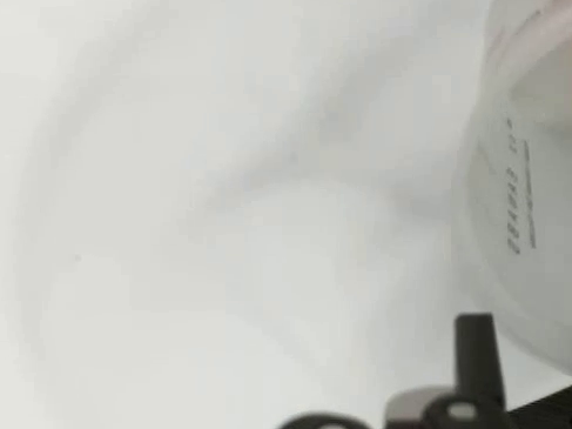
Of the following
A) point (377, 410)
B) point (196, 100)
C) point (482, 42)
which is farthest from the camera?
point (377, 410)

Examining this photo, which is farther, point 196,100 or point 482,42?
point 196,100

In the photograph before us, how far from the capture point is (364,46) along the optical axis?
27.2cm

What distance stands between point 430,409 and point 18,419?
0.289 metres

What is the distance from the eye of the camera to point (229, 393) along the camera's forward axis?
1.161ft

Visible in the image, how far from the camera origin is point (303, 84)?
0.924 feet

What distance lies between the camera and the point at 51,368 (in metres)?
0.359

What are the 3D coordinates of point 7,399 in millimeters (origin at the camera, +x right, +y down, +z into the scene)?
(-110, 75, 370)

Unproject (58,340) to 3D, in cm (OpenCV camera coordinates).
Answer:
(-8.6, 4.9, 35.1)

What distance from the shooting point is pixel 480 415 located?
0.120 meters

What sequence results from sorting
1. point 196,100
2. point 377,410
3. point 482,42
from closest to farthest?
1. point 482,42
2. point 196,100
3. point 377,410

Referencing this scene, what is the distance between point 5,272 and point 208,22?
4.97 inches

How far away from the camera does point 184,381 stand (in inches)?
13.93

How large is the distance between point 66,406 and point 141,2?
0.576 ft

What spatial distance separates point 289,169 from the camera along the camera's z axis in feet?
0.978

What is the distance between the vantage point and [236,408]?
358mm

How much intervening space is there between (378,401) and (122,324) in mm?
104

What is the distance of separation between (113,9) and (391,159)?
0.097 metres

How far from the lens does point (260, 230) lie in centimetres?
31.2

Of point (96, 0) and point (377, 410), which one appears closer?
point (96, 0)

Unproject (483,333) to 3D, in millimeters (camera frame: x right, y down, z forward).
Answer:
(35, 21, 150)

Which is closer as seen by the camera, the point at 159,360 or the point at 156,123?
the point at 156,123

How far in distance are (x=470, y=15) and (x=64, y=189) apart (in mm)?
150
